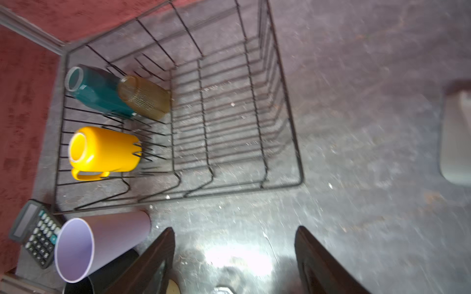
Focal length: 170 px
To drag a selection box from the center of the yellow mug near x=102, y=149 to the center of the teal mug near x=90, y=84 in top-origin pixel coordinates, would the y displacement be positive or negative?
Negative

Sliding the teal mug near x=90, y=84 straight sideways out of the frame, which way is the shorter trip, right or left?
Left

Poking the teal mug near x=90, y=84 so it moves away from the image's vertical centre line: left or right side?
Right

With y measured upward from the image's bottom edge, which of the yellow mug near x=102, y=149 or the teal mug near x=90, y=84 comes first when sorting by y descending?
The teal mug

